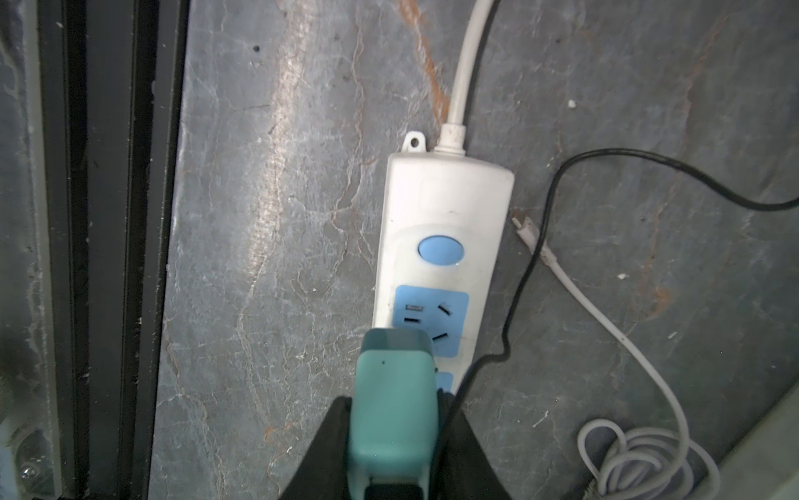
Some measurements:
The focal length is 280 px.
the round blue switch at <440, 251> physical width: 1.3 cm
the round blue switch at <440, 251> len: 2.0 cm
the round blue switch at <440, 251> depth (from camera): 12.2 cm
